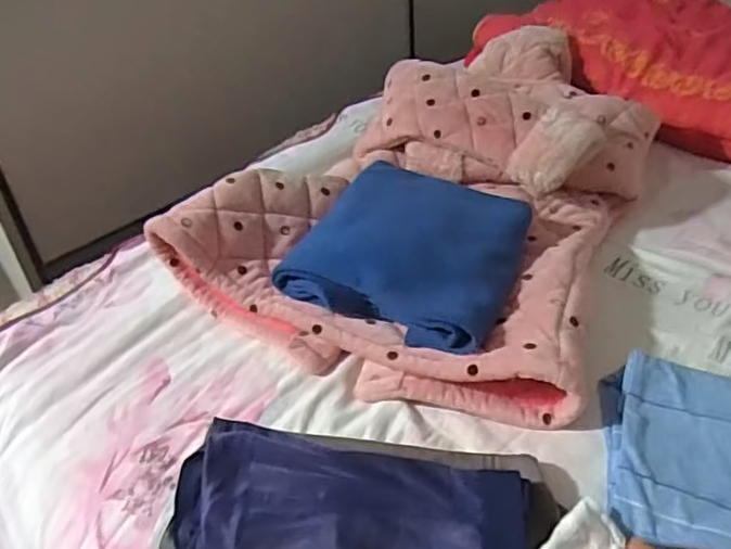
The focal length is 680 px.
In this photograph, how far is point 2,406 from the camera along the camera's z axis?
652mm

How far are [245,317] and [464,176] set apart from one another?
12.63 inches

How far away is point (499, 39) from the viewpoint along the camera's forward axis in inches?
38.20

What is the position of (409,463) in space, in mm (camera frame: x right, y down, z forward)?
(34, 146, 521)

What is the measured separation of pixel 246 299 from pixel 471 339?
0.808ft

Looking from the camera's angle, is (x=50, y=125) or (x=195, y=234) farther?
(x=50, y=125)

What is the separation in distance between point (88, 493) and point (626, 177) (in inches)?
25.95

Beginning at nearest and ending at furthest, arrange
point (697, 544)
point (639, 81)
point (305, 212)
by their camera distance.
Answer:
point (697, 544) → point (305, 212) → point (639, 81)

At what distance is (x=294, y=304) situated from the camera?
0.69 metres

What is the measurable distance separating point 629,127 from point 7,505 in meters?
0.79

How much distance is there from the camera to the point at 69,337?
0.71m

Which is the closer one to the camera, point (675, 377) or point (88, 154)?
point (675, 377)

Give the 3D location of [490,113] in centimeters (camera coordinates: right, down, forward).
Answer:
(14.8, -19.0, 80.0)

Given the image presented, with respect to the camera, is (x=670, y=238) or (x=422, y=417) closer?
(x=422, y=417)

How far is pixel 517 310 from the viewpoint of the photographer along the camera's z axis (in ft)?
2.06

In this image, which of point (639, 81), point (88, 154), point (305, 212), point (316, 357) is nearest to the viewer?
point (316, 357)

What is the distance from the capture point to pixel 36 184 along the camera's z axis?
1026mm

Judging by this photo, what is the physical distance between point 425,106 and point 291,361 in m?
0.37

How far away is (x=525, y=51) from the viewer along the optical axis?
3.135 feet

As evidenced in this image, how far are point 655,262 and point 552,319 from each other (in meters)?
0.23

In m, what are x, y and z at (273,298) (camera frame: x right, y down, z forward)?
(-0.094, 0.025, 0.697)

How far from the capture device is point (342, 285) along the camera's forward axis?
0.64 meters

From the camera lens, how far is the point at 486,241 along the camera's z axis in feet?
2.18
